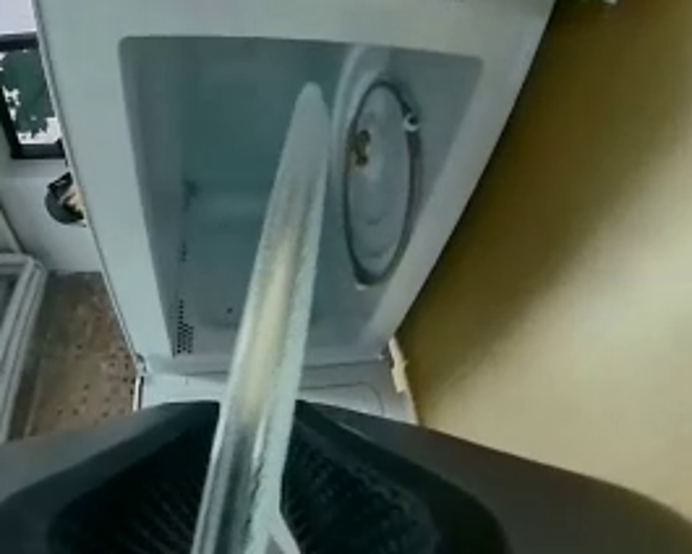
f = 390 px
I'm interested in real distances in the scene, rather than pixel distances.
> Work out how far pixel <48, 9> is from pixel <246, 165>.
I get 0.390 meters.
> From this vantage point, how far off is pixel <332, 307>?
Approximately 0.407 meters.
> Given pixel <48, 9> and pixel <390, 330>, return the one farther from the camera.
That would be pixel <390, 330>.
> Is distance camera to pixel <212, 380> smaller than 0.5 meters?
yes
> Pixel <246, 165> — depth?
0.492 meters.
